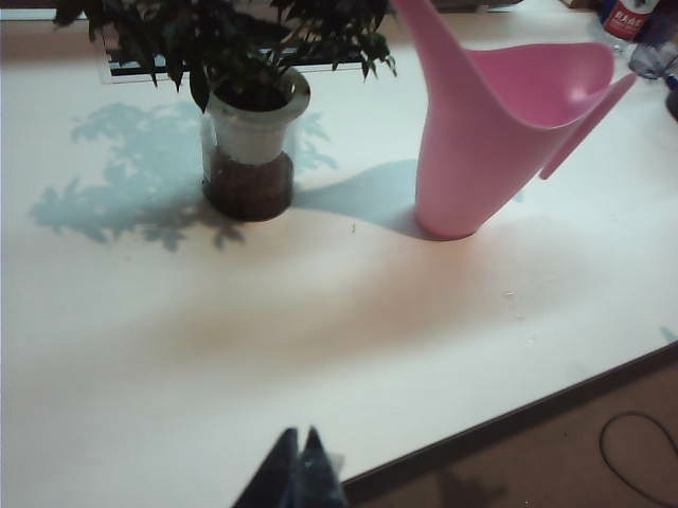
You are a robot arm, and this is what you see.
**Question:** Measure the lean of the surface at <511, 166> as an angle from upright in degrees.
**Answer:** Around 8 deg.

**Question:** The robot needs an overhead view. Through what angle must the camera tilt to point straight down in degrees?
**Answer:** Around 38 deg.

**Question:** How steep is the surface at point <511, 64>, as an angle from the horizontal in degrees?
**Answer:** Around 55 deg.

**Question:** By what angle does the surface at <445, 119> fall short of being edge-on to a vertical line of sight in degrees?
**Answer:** Around 17 deg.

